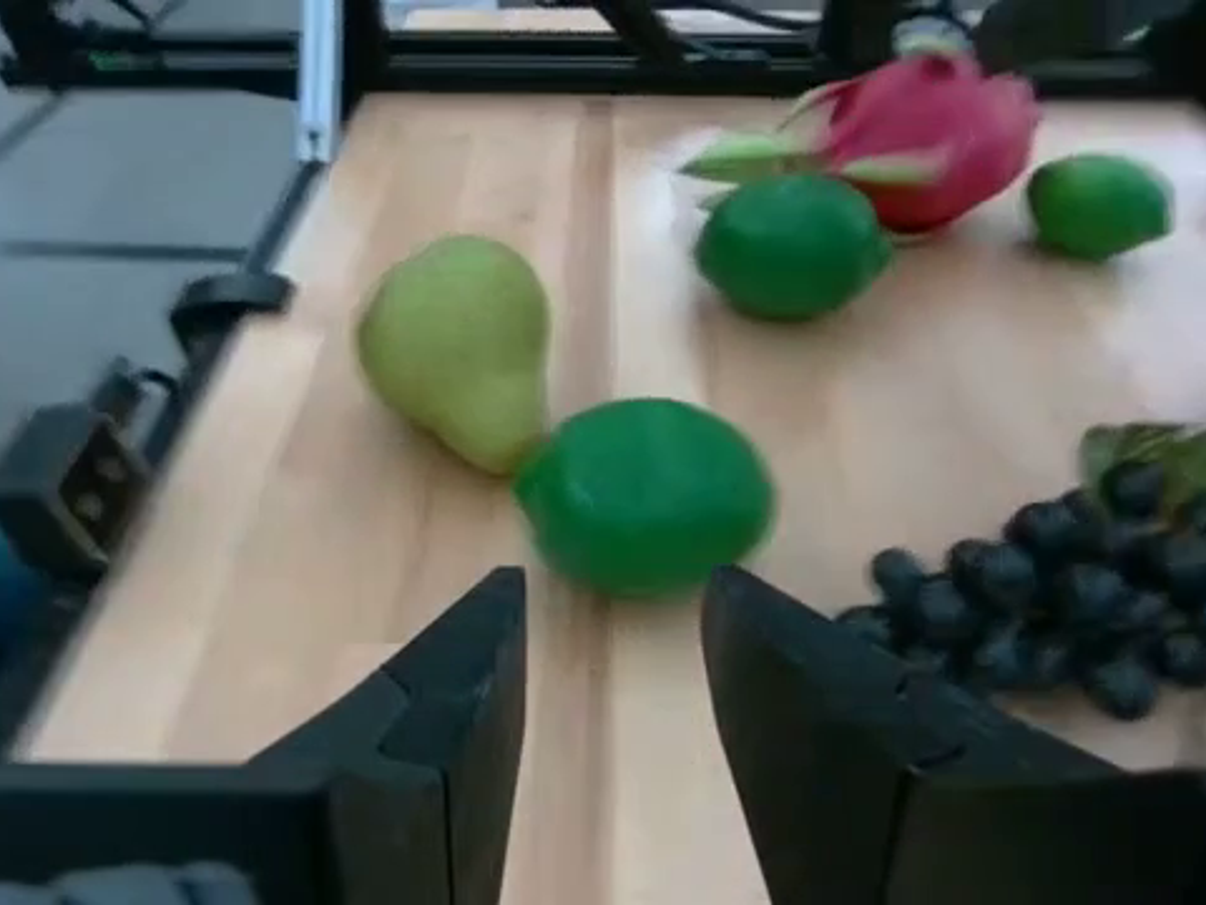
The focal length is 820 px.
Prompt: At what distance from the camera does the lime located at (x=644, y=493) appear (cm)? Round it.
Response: 25cm

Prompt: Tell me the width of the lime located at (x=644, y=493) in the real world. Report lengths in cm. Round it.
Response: 8cm

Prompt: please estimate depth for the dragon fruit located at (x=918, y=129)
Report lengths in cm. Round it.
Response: 39cm

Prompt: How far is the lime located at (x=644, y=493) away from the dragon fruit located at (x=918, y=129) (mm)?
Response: 273mm

